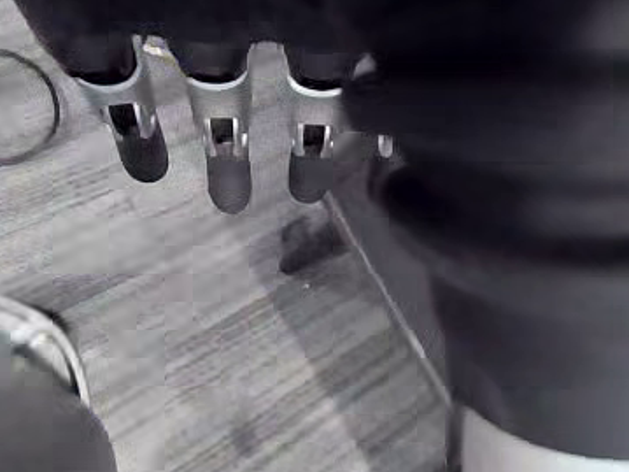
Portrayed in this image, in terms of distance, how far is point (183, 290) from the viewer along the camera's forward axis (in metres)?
0.64

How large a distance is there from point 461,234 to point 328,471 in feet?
2.16

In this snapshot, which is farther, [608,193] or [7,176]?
[7,176]

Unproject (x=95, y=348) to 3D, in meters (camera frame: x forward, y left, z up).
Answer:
(0.586, 0.250, -0.128)

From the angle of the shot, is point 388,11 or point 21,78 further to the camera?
point 21,78

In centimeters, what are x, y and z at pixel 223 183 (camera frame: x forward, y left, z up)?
(19.4, 3.4, 1.9)

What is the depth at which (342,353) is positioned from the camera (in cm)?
69.1

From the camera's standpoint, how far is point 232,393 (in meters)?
0.63

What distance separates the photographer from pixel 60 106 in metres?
0.64

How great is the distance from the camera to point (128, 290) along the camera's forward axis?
61.6 cm

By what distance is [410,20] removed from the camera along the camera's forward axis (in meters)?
0.05

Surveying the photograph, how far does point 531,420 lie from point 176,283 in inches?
24.20

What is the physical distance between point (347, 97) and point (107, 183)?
63.4 centimetres

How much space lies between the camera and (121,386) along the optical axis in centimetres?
58.5

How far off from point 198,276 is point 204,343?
0.271 feet

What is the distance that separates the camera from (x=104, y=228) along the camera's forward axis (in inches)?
24.55

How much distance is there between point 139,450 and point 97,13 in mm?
590

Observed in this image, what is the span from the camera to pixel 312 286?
700 millimetres

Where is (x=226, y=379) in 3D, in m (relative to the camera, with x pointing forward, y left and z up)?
(0.630, 0.107, -0.176)

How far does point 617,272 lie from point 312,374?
2.119ft

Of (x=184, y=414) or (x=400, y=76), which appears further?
(x=184, y=414)
